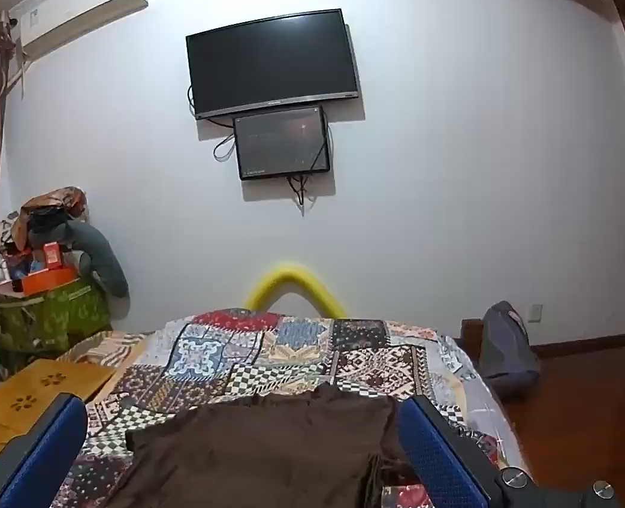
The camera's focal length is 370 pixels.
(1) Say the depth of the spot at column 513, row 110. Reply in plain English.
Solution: It's roughly 150 cm from the lens.
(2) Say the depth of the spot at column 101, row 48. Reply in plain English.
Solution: It's roughly 155 cm from the lens.
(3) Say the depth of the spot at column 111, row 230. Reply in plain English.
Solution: It's roughly 173 cm from the lens.
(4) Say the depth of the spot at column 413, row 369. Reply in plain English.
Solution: It's roughly 75 cm from the lens.
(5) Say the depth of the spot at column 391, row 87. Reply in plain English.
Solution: It's roughly 152 cm from the lens.
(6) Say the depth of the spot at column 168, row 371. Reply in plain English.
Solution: It's roughly 80 cm from the lens.
